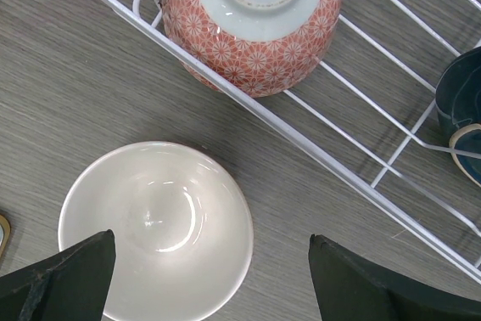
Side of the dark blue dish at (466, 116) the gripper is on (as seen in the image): left
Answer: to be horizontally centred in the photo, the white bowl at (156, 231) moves right.
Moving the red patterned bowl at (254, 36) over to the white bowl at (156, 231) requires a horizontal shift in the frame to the left.
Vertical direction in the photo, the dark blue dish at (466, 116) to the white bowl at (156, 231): down.
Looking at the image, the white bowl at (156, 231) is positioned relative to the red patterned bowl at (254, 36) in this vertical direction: down.
